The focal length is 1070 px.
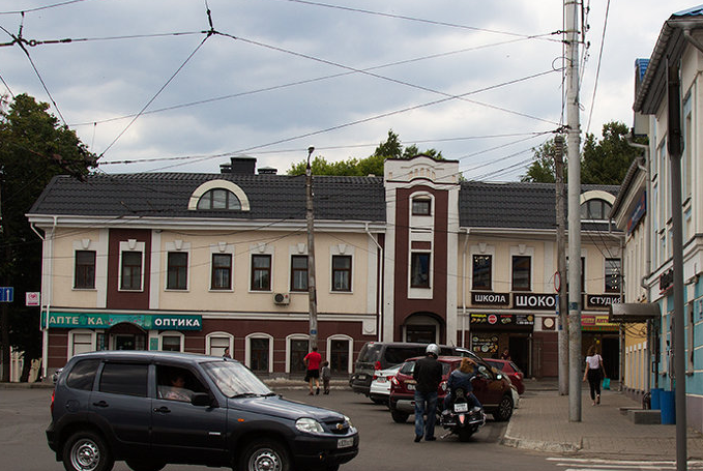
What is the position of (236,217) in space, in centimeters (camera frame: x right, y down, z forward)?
(-545, -83, 5163)

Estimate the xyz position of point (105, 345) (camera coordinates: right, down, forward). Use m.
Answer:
(-11.59, 5.20, 51.37)

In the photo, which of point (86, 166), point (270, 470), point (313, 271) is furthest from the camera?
point (313, 271)

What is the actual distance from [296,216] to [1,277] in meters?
17.6

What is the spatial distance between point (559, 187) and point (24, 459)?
25.3 m

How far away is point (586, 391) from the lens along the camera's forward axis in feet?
137

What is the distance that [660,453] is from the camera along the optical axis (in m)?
18.3

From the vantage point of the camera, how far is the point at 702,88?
2080 centimetres

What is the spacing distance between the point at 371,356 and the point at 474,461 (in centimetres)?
1790

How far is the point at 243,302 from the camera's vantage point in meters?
50.9

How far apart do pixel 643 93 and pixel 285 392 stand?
18613 millimetres

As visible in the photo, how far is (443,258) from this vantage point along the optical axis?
51.0 meters

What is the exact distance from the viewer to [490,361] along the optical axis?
32.3 meters

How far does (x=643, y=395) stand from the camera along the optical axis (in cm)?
2980

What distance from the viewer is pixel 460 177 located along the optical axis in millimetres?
51940

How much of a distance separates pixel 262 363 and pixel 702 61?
3315 cm

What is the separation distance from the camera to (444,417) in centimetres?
2091

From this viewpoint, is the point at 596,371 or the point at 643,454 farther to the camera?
the point at 596,371

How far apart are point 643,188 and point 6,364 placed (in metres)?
36.1

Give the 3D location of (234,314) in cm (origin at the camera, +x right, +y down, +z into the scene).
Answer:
(-549, 373, 5086)

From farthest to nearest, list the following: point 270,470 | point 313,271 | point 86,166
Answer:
point 313,271, point 86,166, point 270,470

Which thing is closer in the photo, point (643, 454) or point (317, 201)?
point (643, 454)

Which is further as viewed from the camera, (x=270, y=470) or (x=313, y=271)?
(x=313, y=271)
